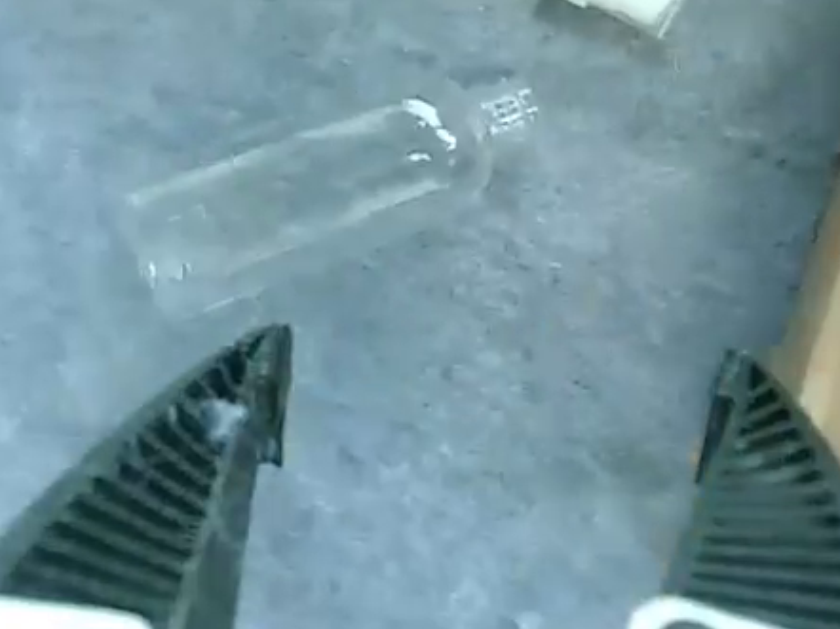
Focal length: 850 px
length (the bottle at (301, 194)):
12 cm.
